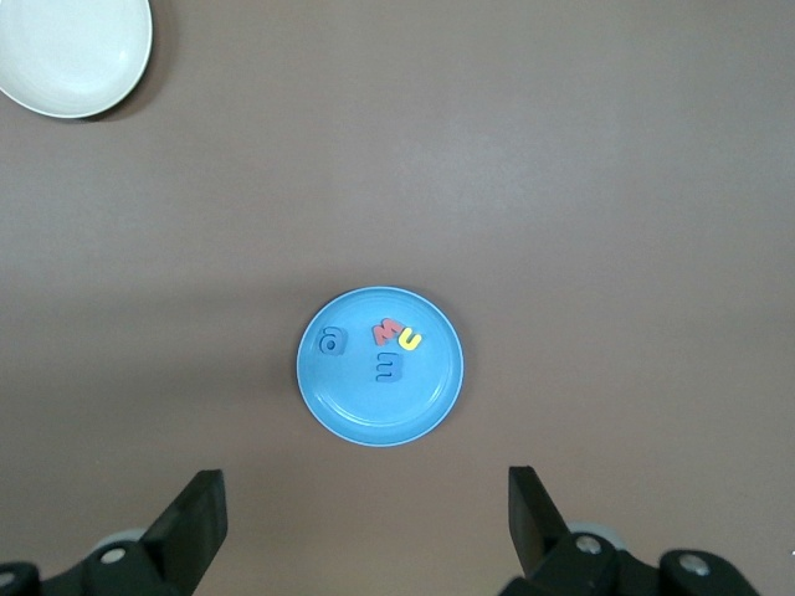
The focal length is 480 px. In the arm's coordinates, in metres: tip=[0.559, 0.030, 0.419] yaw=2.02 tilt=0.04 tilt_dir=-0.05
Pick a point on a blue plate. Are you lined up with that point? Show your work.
Blue plate: at (410, 397)
Where the gripper would land: (393, 299)
Offset right in the picture ~ 0.019 m
Offset up in the picture ~ -0.124 m
Picture right, in the arm's axes = (cos(yaw), sin(yaw)) = (cos(2.02), sin(2.02)) = (-0.434, 0.901)
Picture up, in the arm's axes = (-sin(yaw), cos(yaw)) = (-0.901, -0.434)
Move = offset right * picture right + offset up * picture up = 0.019 * (-0.434, 0.901) + (-0.124) * (-0.901, -0.434) = (0.103, 0.071) m
New position = tip + move = (0.559, 0.030) + (0.103, 0.071) = (0.662, 0.101) m
Length of the move = sqrt(0.103**2 + 0.071**2) = 0.125 m
Lined up (within 0.02 m)? 0.125 >= 0.02, so no
